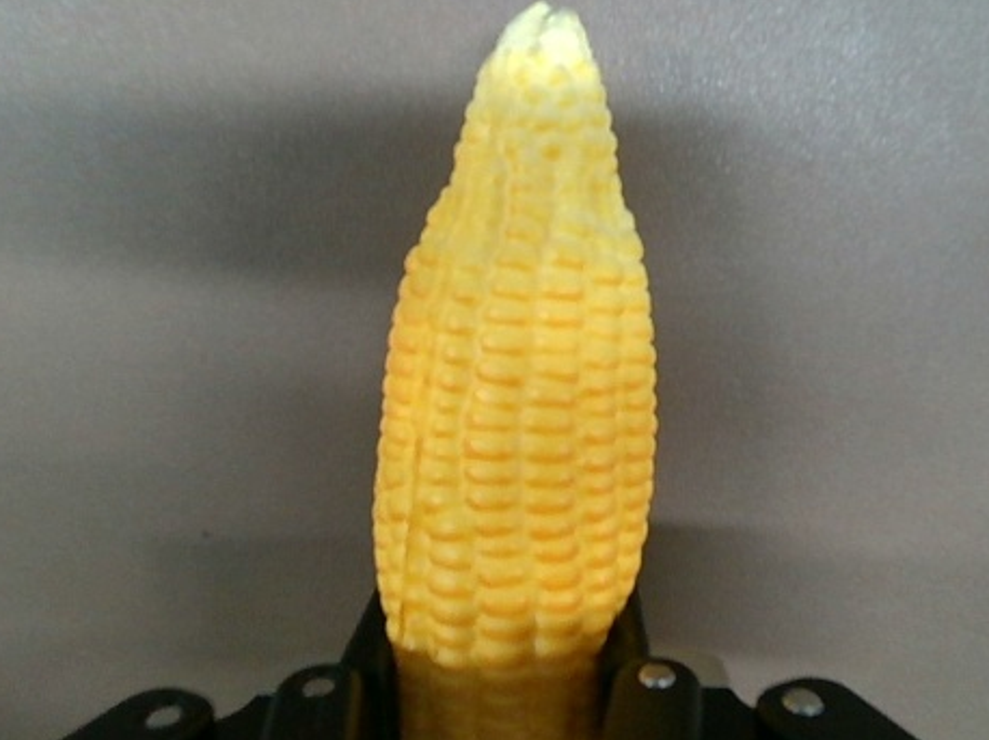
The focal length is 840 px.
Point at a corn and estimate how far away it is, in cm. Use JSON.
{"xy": [519, 391], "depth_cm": 11.7}
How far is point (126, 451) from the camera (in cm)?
15.5
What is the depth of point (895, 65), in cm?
13.4
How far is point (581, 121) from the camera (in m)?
0.120
